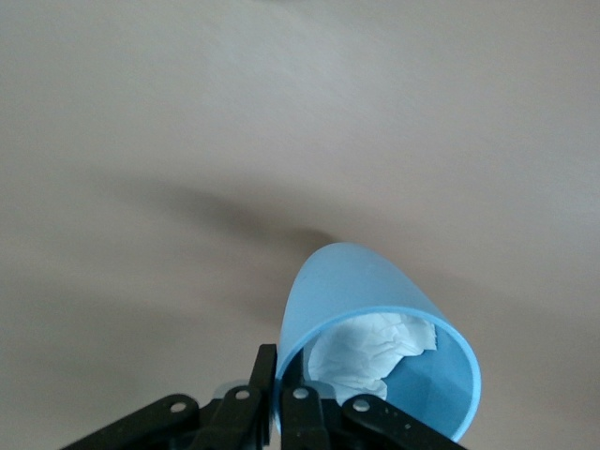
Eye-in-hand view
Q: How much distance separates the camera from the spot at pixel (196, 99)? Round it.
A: About 27 centimetres
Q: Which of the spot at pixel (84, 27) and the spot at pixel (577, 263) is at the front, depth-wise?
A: The spot at pixel (84, 27)
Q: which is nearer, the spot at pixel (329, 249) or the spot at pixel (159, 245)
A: The spot at pixel (329, 249)
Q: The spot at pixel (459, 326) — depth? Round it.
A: About 33 centimetres
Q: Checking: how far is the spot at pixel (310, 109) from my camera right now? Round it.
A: About 28 centimetres
